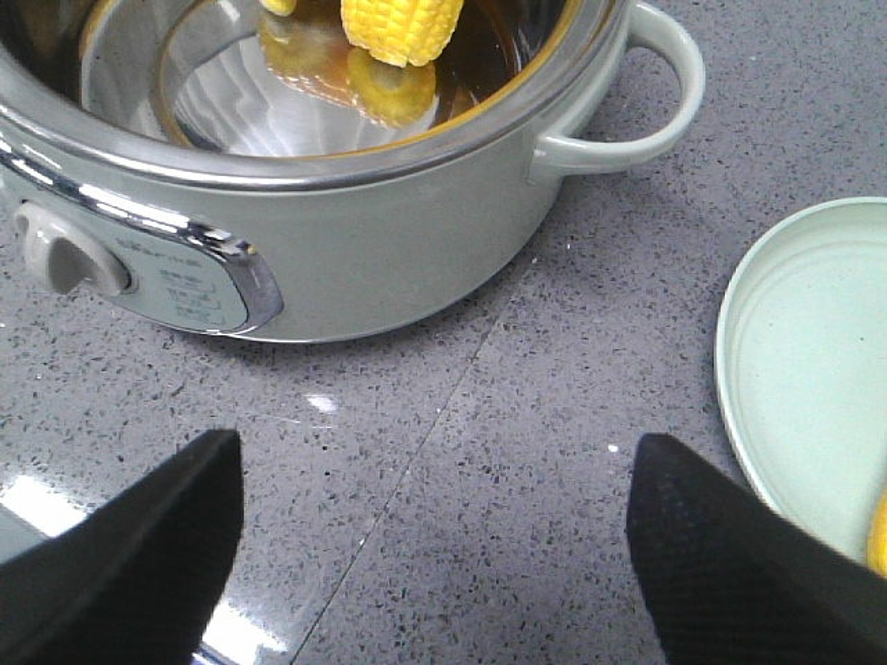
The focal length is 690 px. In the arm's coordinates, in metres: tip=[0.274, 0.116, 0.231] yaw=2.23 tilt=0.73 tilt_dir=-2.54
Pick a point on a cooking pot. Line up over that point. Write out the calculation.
Cooking pot: pixel (362, 250)
Spot straight below the gripper: (411, 534)
Offset right in the picture ≈ -0.021 m
Offset up in the picture ≈ 0.082 m
Picture right, in the arm's axes = (cos(yaw), sin(yaw)) = (cos(2.23), sin(2.23)) = (-0.612, 0.790)
Picture up, in the arm's axes = (-sin(yaw), cos(yaw)) = (-0.790, -0.612)
Move = offset right × picture right + offset up × picture up = -0.021 × (-0.612, 0.790) + 0.082 × (-0.790, -0.612) = (-0.052, -0.067) m
Goal = tip + move = (0.274, 0.116) + (-0.052, -0.067) = (0.222, 0.049) m
Distance to move = √((-0.052)² + (-0.067)²) = 0.085 m
Lined up to begin with (within 0.02 m)? 0.085 ≥ 0.02, so no
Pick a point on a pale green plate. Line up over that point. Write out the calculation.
Pale green plate: pixel (804, 360)
Spot straight below the gripper: (411, 534)
Offset right in the picture ≈ 0.182 m
Offset up in the picture ≈ 0.082 m
Picture right, in the arm's axes = (cos(yaw), sin(yaw)) = (cos(2.23), sin(2.23)) = (-0.612, 0.790)
Picture up, in the arm's axes = (-sin(yaw), cos(yaw)) = (-0.790, -0.612)
Move = offset right × picture right + offset up × picture up = 0.182 × (-0.612, 0.790) + 0.082 × (-0.790, -0.612) = (-0.176, 0.094) m
Goal = tip + move = (0.274, 0.116) + (-0.176, 0.094) = (0.098, 0.210) m
Distance to move = √((-0.176)² + 0.094²) = 0.200 m
Lined up to begin with (within 0.02 m)? 0.200 ≥ 0.02, so no
